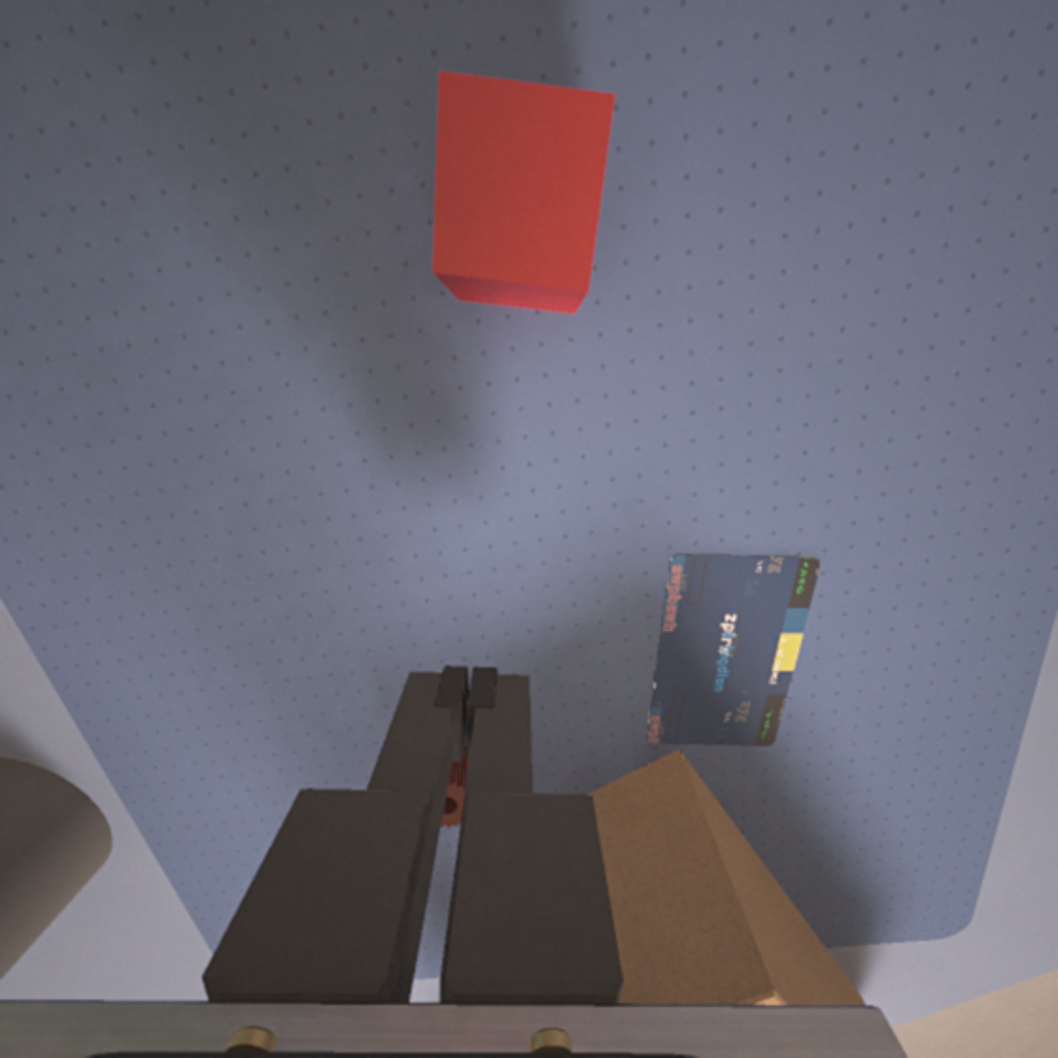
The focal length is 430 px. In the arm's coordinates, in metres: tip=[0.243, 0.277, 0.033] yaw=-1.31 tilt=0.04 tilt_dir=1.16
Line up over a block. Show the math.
Block: at (518, 189)
Going straight down, the gripper lands at: (487, 609)
Error right in the image ≈ 0.007 m
Error up in the image ≈ 0.121 m
Image right, in the arm's axes = (cos(yaw), sin(yaw)) = (cos(-1.31), sin(-1.31)) = (0.258, -0.966)
Image up, in the arm's axes = (-sin(yaw), cos(yaw)) = (0.966, 0.258)
Move = error right × image right + error up × image up = 0.007 × (0.258, -0.966) + 0.121 × (0.966, 0.258) = (0.119, 0.024) m
Target = tip + move = (0.243, 0.277) + (0.119, 0.024) = (0.362, 0.301) m
Length of the move = √(0.119² + 0.024²) = 0.121 m
Already lined up (within 0.02 m)? 0.121 ≥ 0.02, so no
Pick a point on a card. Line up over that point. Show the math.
Card: at (728, 647)
Going straight down, the gripper lands at: (487, 609)
Error right in the image ≈ 0.094 m
Error up in the image ≈ -0.009 m
Image right, in the arm's axes = (cos(yaw), sin(yaw)) = (cos(-1.31), sin(-1.31)) = (0.258, -0.966)
Image up, in the arm's axes = (-sin(yaw), cos(yaw)) = (0.966, 0.258)
Move = error right × image right + error up × image up = 0.094 × (0.258, -0.966) + (-0.009) × (0.966, 0.258) = (0.016, -0.093) m
Target = tip + move = (0.243, 0.277) + (0.016, -0.093) = (0.259, 0.184) m
Length of the move = √(0.016² + (-0.093)²) = 0.094 m
Already lined up (within 0.02 m)? 0.094 ≥ 0.02, so no
